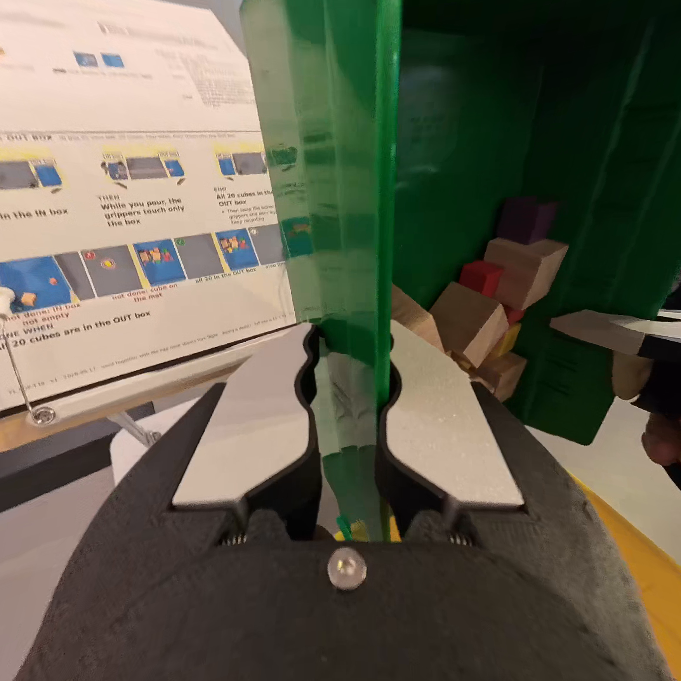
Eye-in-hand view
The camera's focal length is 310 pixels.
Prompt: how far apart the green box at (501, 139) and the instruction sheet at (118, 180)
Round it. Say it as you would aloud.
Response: Twenty-nine centimetres

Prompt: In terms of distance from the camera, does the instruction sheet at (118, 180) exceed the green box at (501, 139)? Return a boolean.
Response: True

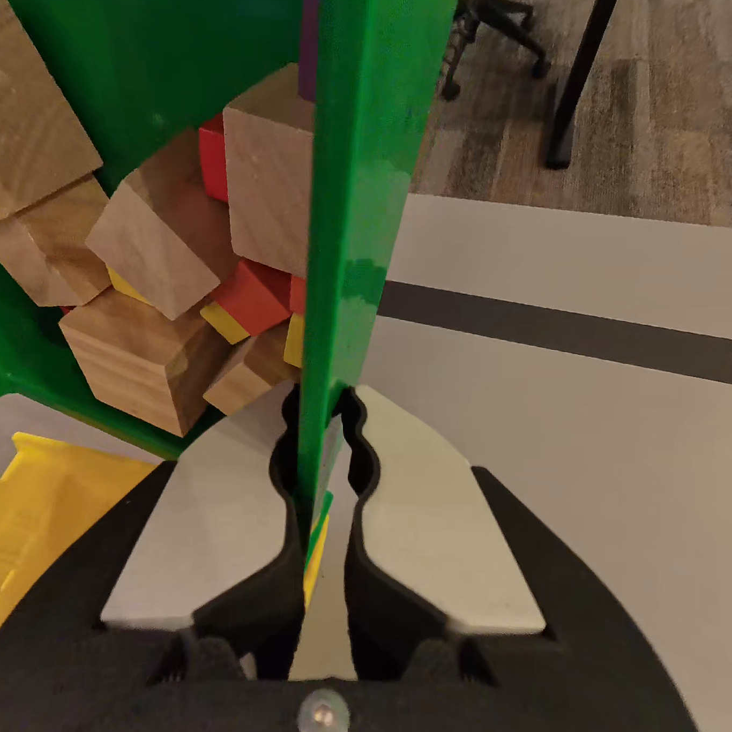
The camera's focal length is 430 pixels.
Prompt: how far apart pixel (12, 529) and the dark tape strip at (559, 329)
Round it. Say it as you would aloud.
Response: Forty-six centimetres

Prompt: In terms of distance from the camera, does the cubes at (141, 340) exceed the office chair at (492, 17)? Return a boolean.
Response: False

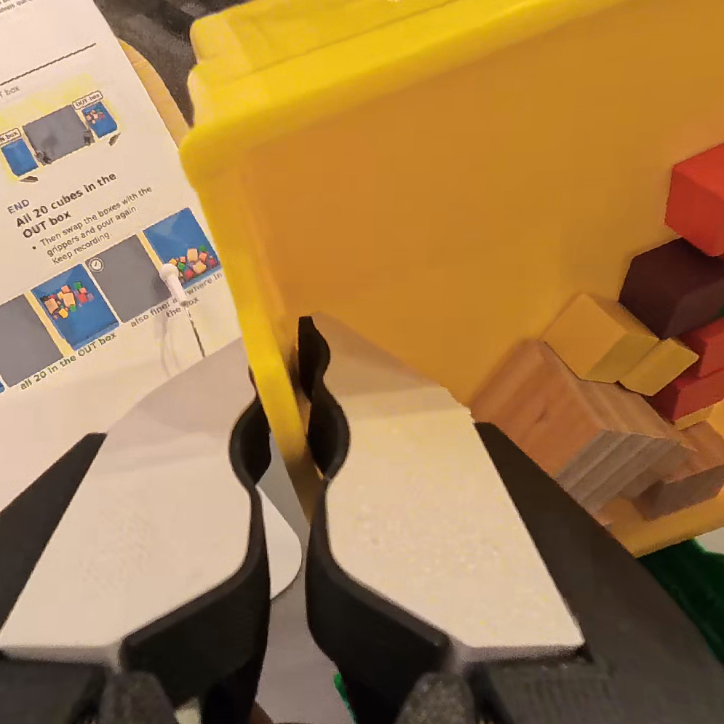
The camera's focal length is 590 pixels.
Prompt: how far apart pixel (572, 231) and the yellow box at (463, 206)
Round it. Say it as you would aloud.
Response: Four centimetres

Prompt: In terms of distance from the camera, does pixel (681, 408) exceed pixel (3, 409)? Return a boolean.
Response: False

